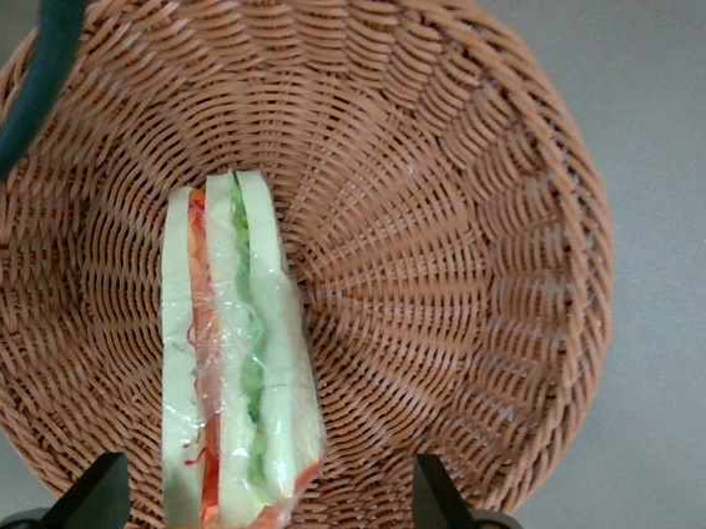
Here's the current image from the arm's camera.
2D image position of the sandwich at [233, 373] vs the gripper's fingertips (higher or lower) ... Higher.
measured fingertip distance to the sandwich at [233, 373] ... 33 millimeters.
